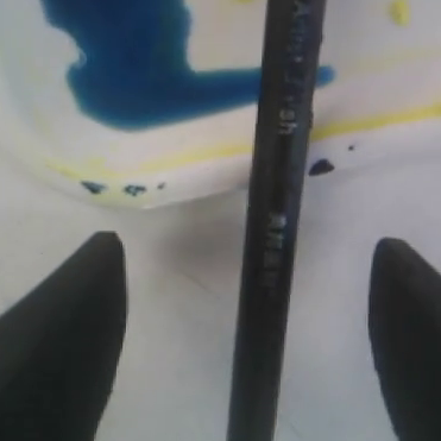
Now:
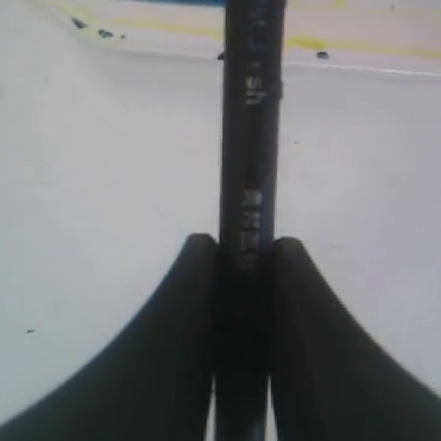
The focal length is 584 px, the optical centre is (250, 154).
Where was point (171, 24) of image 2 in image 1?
[228, 145]
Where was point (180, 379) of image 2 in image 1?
on the gripper
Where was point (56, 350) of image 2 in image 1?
out of view
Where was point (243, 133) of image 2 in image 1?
moved
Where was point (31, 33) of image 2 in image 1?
[33, 222]
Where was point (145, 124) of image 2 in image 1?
[231, 303]
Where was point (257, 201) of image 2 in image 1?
moved
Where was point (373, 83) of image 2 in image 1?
out of view
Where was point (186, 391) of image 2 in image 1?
on the gripper
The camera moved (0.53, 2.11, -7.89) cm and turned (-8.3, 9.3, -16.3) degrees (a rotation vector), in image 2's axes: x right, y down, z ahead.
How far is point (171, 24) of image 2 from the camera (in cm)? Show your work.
In image 1: (228, 145)
Lens distortion: small
Corrected for the turn = (228, 145) rotated by (8.3, -9.3, 16.3) degrees = (148, 40)
Parallax in x = 148 - 171 = -23 px
Pixels from centre = 148 - 250 = -102 px
Depth = (focal length × move right - pixels from centre × move ahead) / parallax = (584 × 0.53 - (-102) × (-7.89)) / (-23) = (309.52 - 804.78) / (-23) = -495.26 / (-23) = 21.5 cm
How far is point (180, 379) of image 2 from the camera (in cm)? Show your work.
In image 1: it moves with the camera, so can't triangulate
Depth ≈ 7.2 cm
